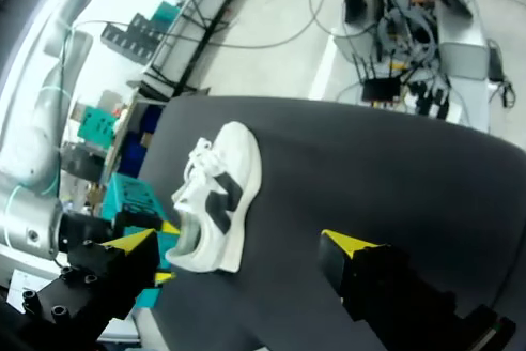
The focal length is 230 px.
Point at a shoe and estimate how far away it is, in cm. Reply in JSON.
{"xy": [219, 191], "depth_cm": 35.9}
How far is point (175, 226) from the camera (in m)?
0.574
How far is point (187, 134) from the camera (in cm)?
71.7
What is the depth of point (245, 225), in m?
0.390
